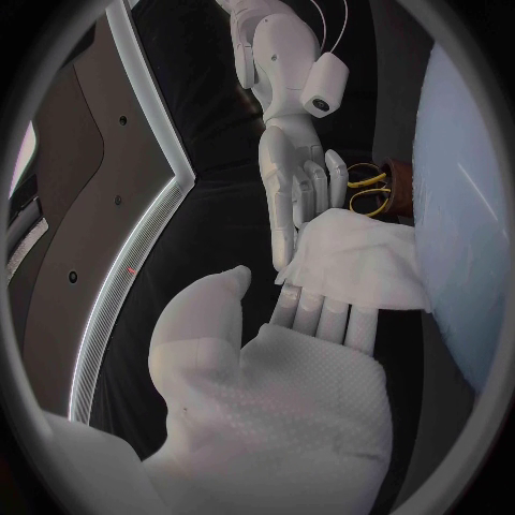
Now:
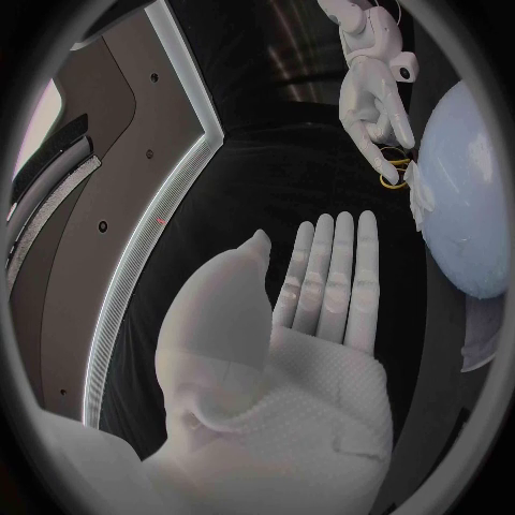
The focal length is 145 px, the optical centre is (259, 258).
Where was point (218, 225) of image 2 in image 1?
[186, 275]
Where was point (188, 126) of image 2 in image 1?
[157, 169]
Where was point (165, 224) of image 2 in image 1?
[136, 274]
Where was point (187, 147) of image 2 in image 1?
[157, 191]
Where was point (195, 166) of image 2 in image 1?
[166, 211]
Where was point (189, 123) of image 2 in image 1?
[158, 167]
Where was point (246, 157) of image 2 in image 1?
[215, 198]
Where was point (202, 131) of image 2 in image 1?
[172, 174]
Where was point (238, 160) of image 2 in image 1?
[208, 202]
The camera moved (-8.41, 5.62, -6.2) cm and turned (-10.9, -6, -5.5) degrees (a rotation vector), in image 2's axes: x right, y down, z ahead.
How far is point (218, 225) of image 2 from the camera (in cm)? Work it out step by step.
In image 1: (186, 275)
Lens distortion: too large to triangulate
Depth ≈ 92.1 cm
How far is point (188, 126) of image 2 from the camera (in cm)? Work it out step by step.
In image 1: (157, 169)
Lens distortion: too large to triangulate
Depth ≈ 103.6 cm
